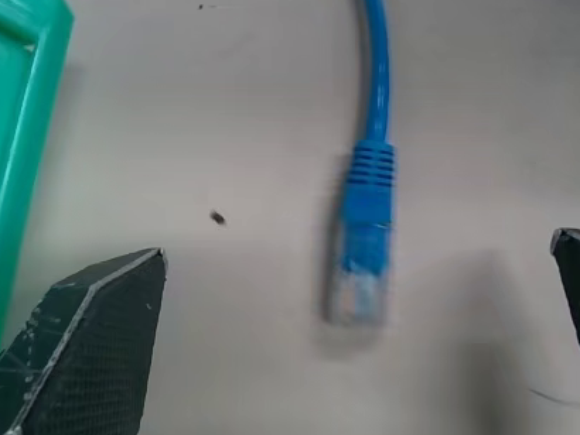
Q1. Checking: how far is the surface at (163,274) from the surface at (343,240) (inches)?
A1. Approximately 1.4 inches

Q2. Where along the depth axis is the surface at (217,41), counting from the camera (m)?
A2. Approximately 0.130 metres

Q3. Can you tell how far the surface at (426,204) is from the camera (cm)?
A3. Approximately 11.3 centimetres

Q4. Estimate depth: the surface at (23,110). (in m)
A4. Approximately 0.100 metres

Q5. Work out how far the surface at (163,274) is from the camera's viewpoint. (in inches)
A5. Approximately 3.7 inches

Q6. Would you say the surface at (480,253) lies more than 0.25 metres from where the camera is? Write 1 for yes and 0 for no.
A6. 0

